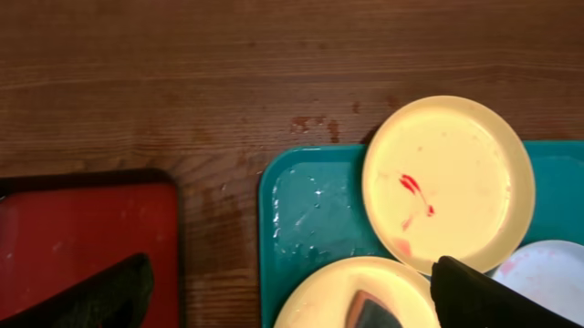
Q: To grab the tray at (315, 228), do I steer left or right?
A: right
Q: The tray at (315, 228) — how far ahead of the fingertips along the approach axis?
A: 0.177 m
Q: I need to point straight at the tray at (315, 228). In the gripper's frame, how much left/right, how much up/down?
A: 0.023 m right, 0.123 m down
